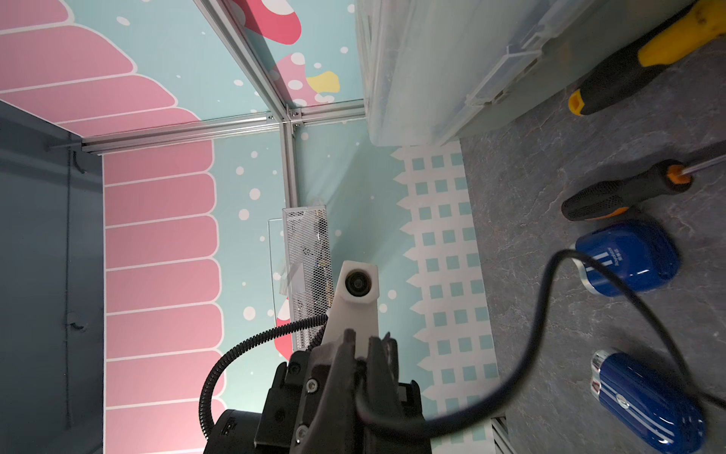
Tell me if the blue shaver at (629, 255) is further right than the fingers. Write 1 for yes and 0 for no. 1
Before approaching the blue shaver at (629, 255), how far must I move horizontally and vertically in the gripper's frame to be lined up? 0.224 meters to the right and 0.031 meters down
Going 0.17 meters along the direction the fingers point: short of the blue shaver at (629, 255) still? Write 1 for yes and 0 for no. 0
